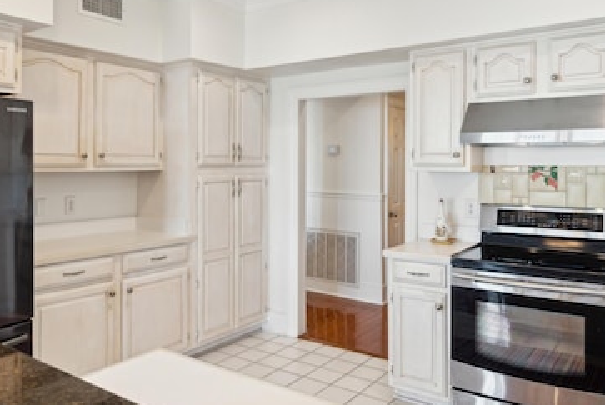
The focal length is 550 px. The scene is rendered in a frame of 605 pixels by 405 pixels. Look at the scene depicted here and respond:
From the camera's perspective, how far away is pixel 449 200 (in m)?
3.66

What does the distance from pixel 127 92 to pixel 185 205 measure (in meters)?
0.87

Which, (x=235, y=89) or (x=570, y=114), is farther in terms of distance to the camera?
(x=235, y=89)

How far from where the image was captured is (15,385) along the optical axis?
0.85 m

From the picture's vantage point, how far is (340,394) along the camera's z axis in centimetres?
343

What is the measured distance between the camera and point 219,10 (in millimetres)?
3761

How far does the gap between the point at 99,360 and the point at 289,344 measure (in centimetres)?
153

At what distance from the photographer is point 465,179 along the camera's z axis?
3.60m

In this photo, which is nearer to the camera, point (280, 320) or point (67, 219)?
point (67, 219)

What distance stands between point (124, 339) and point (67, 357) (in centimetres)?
40

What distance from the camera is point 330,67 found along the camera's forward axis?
402 cm

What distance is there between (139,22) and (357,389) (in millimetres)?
2776

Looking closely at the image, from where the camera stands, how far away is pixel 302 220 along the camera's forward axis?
4.47 metres

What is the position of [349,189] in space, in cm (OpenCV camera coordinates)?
(46, -14, 556)

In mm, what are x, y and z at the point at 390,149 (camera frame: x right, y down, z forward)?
(866, -535, 5448)

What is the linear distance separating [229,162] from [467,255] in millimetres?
1845

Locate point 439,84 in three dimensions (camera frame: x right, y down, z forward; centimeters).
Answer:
(82, -72, 332)

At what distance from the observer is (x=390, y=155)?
5.45m

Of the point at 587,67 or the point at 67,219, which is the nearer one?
the point at 587,67

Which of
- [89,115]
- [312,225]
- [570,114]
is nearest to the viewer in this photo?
[570,114]

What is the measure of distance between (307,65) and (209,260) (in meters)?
1.59

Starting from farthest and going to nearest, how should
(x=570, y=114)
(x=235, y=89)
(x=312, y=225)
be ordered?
(x=312, y=225) → (x=235, y=89) → (x=570, y=114)

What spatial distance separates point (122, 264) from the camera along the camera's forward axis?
3.37m
